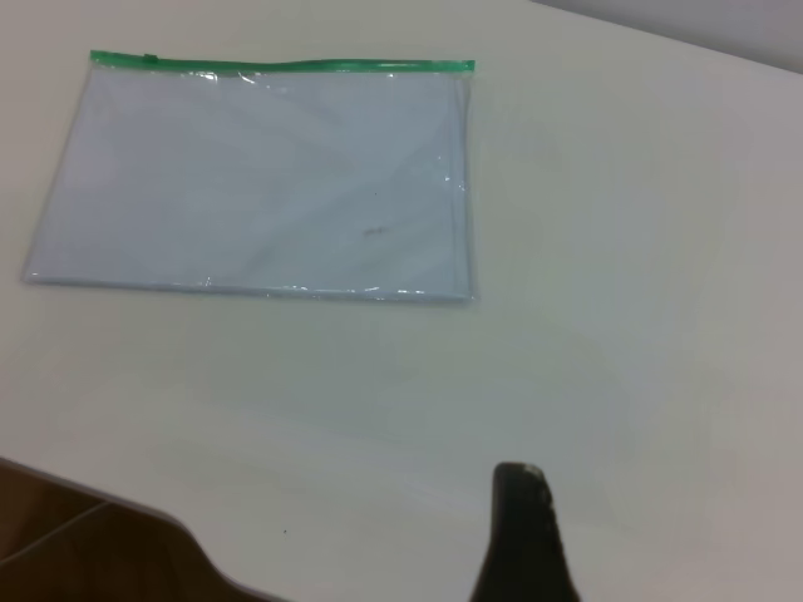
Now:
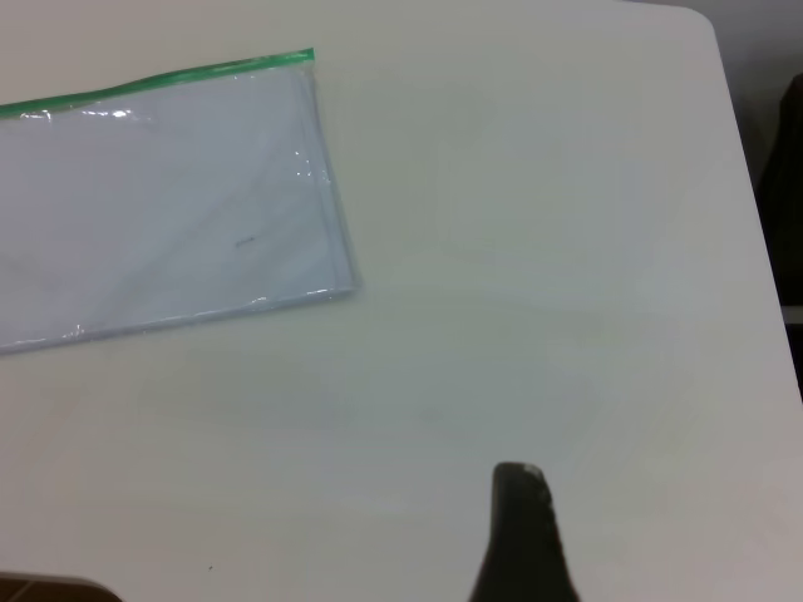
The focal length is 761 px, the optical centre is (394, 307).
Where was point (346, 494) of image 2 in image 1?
[424, 494]
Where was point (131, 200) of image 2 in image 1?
[277, 171]
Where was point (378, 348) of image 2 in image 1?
[481, 360]
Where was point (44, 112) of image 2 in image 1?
[212, 73]
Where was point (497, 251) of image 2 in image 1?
[618, 292]
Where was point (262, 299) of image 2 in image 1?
[380, 289]
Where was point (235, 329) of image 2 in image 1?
[348, 312]
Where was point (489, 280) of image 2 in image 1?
[605, 318]
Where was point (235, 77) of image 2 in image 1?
[395, 75]
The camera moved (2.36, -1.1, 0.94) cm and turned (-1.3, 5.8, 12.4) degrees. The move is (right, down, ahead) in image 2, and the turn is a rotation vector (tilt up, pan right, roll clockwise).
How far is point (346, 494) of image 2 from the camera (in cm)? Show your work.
In image 1: (424, 494)
Lens distortion: small
With the camera's turn undone = (424, 494) rotated by (1.3, -5.8, -12.4) degrees = (385, 473)
Shift in x = 385 − 346 = 39 px
Pixels from centre = 385 − 394 = -9 px
Depth = (focal length × move right − pixels from centre × move ahead) ÷ shift = (761 × 2.36 − (-9) × 0.94) ÷ 39 = (1795.96 − (-8.46)) ÷ 39 = 1804.42 ÷ 39 = 46.3 cm
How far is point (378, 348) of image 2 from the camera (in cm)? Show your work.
In image 1: (481, 360)
Lens distortion: small
With the camera's turn undone = (481, 360) rotated by (1.3, -5.8, -12.4) degrees = (412, 331)
Shift in x = 412 − 378 = 34 px
Pixels from centre = 412 − 394 = 18 px
Depth = (focal length × move right − pixels from centre × move ahead) ÷ shift = (761 × 2.36 − 18 × 0.94) ÷ 34 = (1795.96 − 16.92) ÷ 34 = 1779.04 ÷ 34 = 52.3 cm
